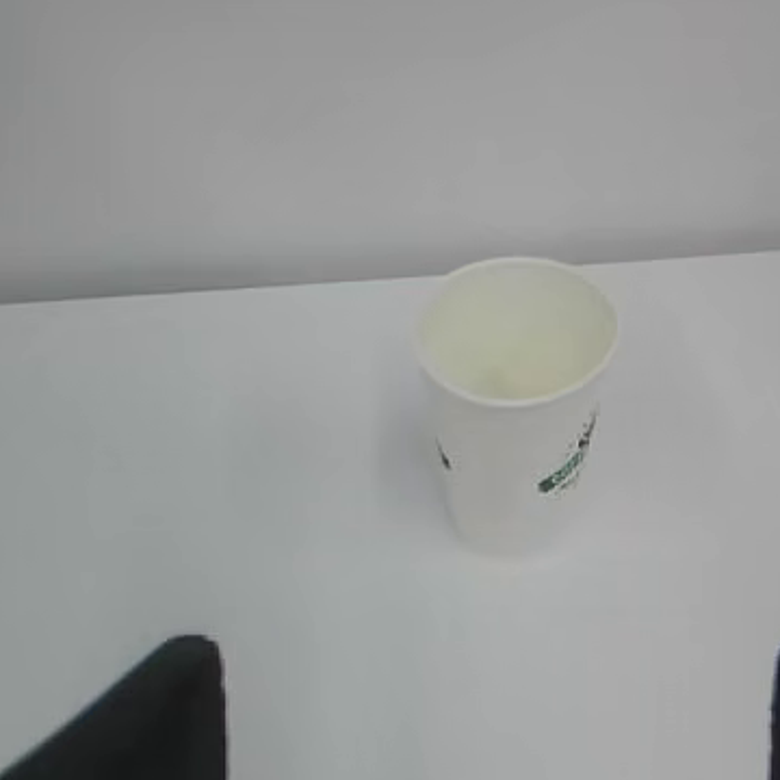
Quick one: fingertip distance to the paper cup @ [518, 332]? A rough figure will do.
~364 millimetres
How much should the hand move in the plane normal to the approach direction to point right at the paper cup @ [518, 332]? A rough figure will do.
13 millimetres right; 56 millimetres down
